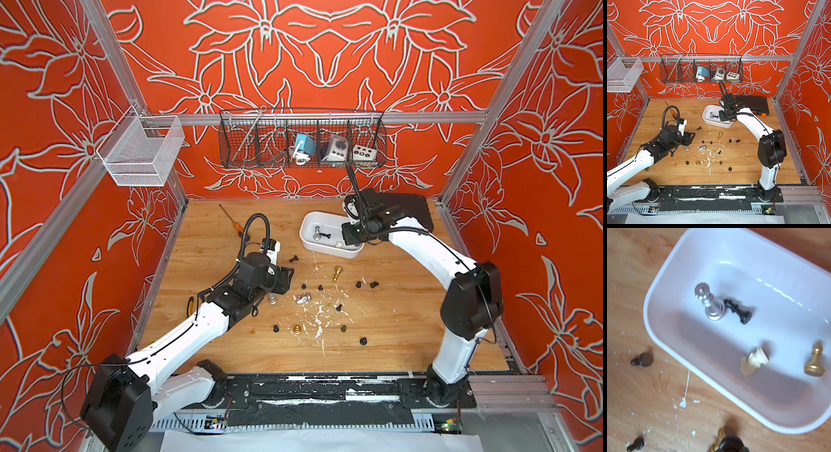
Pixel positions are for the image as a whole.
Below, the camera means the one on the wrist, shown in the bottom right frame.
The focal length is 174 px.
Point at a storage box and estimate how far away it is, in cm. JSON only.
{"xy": [661, 288], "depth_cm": 22.5}
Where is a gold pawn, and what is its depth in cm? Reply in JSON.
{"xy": [814, 360], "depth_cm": 22.7}
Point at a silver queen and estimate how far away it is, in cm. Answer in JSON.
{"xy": [708, 301], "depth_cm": 22.1}
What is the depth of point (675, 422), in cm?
26.4
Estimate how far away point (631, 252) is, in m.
0.305
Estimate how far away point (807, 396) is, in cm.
23.5
